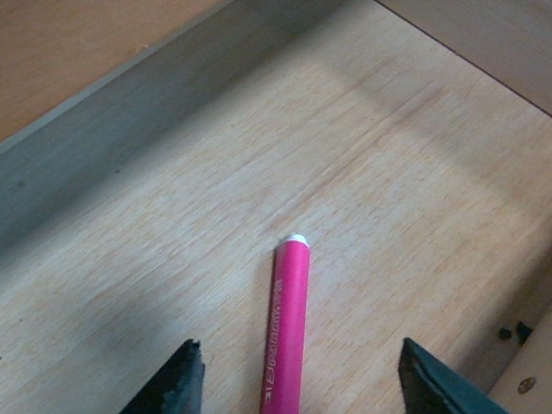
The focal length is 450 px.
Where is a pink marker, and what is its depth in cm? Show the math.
Location: (285, 354)
Endpoints: (263, 382), (301, 384)
Size in the image = √((301 − 263)² + (384 − 382)²) = 38 px
Actual size ≈ 1.6 cm
Distance = focal length × actual size ÷ size in the image = 450 × 1.6 ÷ 38 = 18.9 cm
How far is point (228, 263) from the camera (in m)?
0.228
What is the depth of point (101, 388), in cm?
19.6
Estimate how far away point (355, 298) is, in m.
0.218
